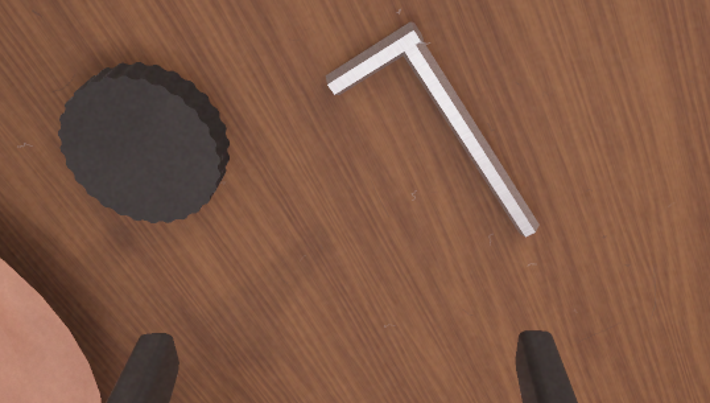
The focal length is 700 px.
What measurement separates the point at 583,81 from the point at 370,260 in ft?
0.34

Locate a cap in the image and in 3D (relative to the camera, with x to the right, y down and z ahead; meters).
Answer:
[144, 143], at (-0.071, -0.019, 0.241)

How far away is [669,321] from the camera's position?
0.27m

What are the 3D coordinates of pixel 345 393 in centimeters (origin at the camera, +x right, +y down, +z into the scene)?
(-0.4, 8.6, 31.1)

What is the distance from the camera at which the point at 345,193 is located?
257 millimetres

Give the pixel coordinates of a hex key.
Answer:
[446, 105]

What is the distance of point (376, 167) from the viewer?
0.25 m

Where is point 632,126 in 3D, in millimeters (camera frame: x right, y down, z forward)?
(91, -25, 230)

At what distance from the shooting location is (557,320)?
275 millimetres

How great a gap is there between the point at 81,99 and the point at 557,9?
0.15 meters

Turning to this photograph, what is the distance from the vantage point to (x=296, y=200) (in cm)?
26.1

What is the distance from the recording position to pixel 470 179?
0.811 ft

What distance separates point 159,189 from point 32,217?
0.215 feet

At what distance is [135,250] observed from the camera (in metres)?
0.28

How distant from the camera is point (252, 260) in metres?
0.28
